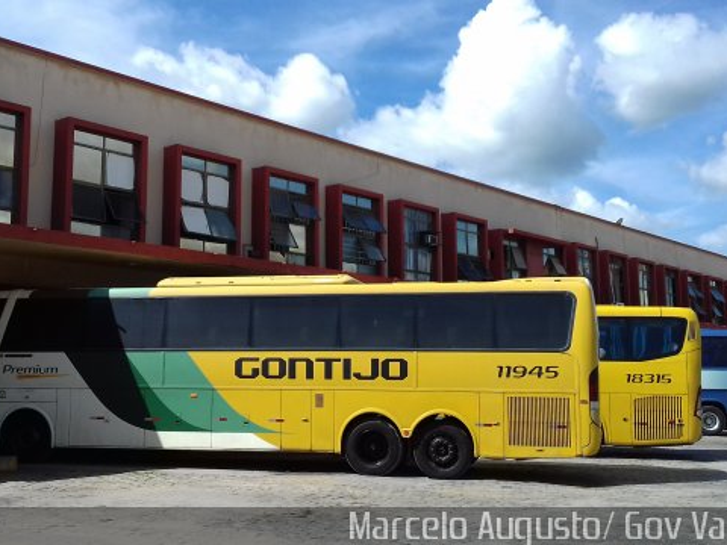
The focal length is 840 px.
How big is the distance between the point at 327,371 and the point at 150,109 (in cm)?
1050

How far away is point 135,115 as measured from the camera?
20.5 metres

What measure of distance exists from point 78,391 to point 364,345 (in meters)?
5.03

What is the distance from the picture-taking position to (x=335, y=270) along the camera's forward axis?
80.7 feet

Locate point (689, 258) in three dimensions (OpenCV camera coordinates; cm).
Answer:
(1878, -83, 4824)

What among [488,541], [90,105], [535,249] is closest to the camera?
[488,541]

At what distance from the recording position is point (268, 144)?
2380cm

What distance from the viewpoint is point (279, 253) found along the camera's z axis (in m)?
23.7

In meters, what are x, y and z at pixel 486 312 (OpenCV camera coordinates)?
(1.87, 0.61, 12.75)

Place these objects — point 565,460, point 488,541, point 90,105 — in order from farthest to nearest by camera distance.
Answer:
point 90,105 → point 565,460 → point 488,541

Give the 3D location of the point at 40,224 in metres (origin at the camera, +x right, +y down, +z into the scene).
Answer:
(-7.00, -1.03, 18.30)

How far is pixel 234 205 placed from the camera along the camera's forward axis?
2238 cm

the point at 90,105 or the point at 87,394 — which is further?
the point at 90,105

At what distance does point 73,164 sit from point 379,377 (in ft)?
32.1

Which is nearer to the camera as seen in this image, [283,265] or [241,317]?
[241,317]

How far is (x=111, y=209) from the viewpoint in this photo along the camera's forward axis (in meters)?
19.5

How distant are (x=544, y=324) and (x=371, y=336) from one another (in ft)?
8.75

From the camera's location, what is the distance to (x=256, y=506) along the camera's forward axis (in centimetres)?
984

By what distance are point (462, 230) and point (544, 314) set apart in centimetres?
1873

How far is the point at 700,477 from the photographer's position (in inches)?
513

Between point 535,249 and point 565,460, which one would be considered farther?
point 535,249

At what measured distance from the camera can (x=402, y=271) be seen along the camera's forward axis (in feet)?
91.5

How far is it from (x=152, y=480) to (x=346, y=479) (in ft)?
9.22
